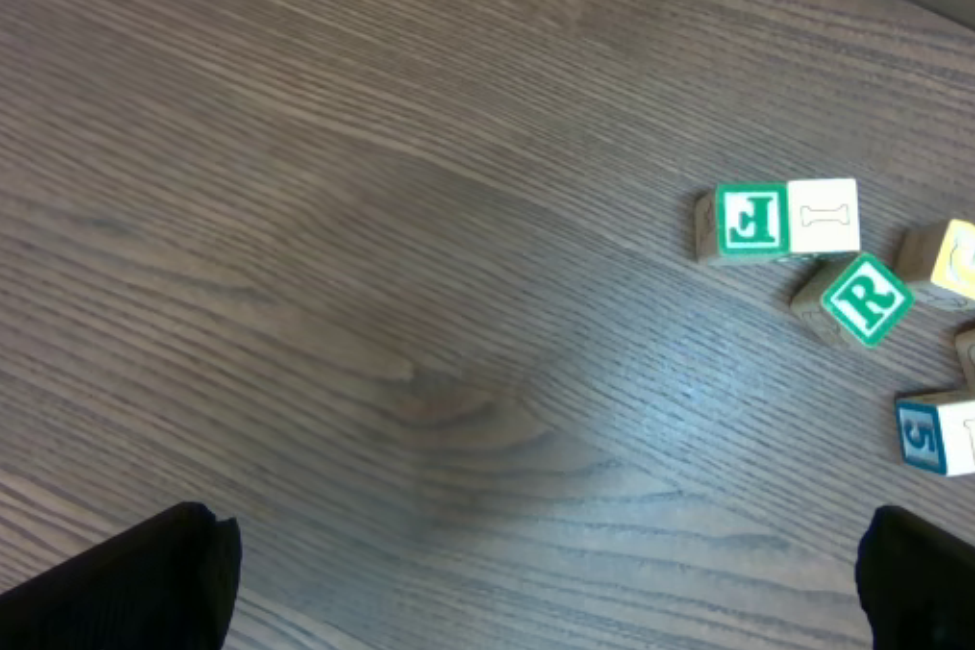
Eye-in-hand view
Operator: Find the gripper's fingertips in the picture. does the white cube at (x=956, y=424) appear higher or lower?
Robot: Higher.
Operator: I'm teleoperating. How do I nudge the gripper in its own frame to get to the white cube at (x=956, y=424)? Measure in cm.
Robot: Right by 17.9 centimeters, down by 7.7 centimeters, forward by 14.0 centimeters.
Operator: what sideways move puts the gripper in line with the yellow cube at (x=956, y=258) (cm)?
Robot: Right by 18.1 centimeters.
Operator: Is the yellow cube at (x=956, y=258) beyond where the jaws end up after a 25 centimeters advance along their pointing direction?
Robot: No.
